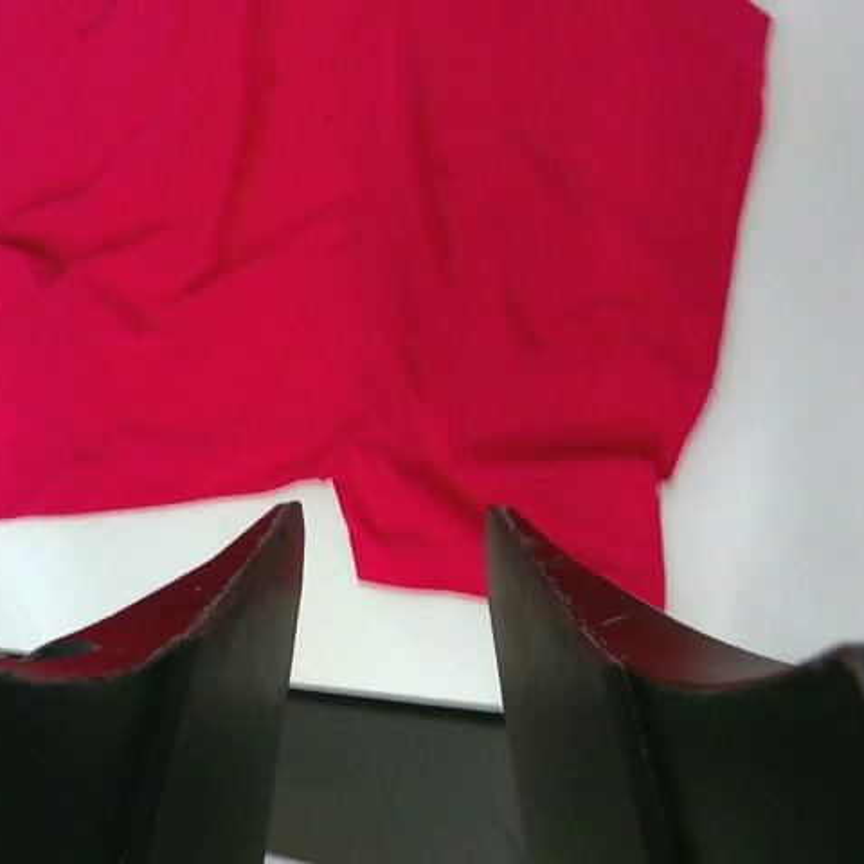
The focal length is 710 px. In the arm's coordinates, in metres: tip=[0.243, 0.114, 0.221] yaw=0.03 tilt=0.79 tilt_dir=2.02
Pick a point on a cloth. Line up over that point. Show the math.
Cloth: at (171, 251)
Spot straight below the gripper: (562, 401)
Error right in the picture ≈ -0.218 m
Error up in the picture ≈ 0.076 m
Picture right, in the arm's axes = (cos(yaw), sin(yaw)) = (cos(0.03), sin(0.03)) = (1.000, 0.030)
Picture up, in the arm's axes = (-sin(yaw), cos(yaw)) = (-0.030, 1.000)
Move = error right · picture right + error up · picture up = -0.218 · (1.000, 0.030) + 0.076 · (-0.030, 1.000) = (-0.220, 0.069) m
New position = tip + move = (0.243, 0.114) + (-0.220, 0.069) = (0.023, 0.183) m
Length of the move = √((-0.220)² + 0.069²) = 0.231 m
Lined up already (within 0.02 m)? 0.231 ≥ 0.02, so no
